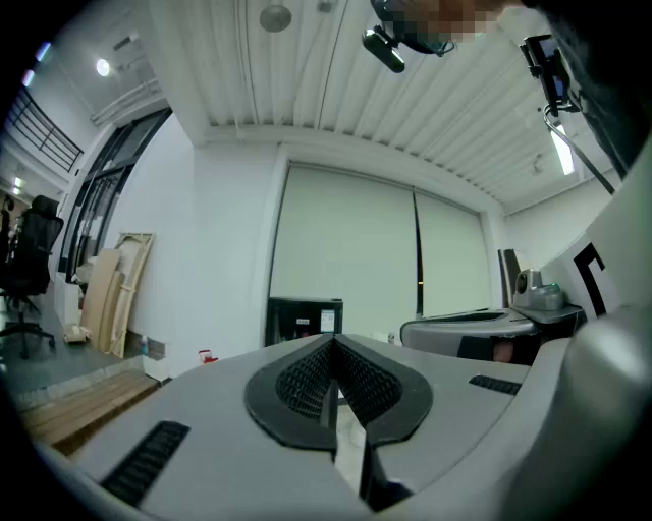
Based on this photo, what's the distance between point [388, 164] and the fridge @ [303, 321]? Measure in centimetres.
around 197.9 centimetres
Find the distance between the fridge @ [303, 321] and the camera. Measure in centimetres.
around 71.6 centimetres
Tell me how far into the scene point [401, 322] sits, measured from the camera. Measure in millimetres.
around 1550 millimetres
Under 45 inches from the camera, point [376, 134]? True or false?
false
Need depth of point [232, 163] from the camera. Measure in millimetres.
around 1331 millimetres
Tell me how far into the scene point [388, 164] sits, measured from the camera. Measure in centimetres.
around 166.5 centimetres
